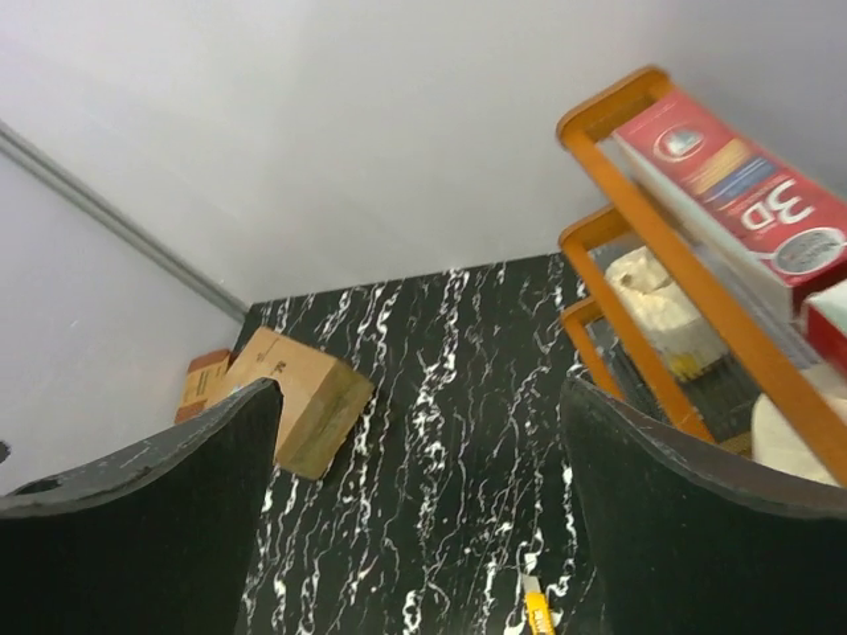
Quick one: fingertip distance to the box seen at column 777, row 228? Answer in a sentence.

I estimate 10.6 inches.

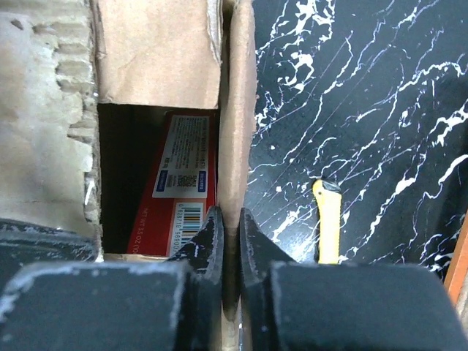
Quick one: fingertip distance to the red pack? Answer in a sentence.

I estimate 2.0 inches.

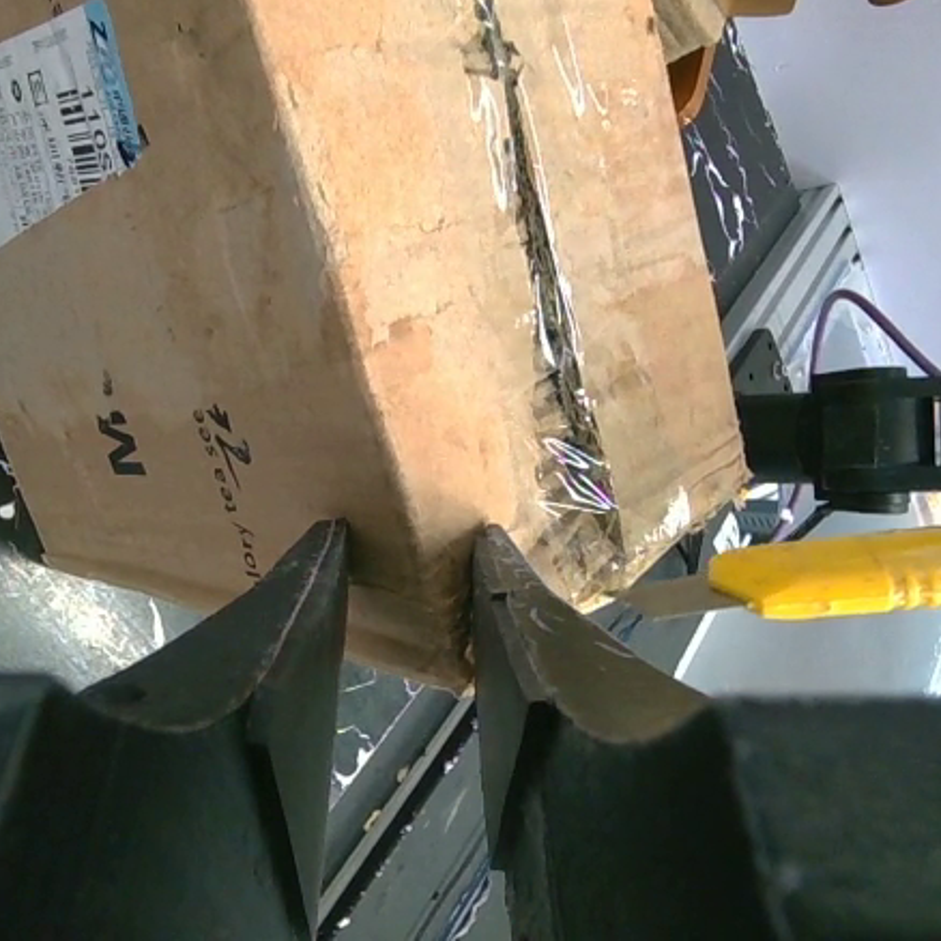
Quick one: fingertip distance to the white shipping label? Answer in a sentence.

I estimate 4.6 inches.

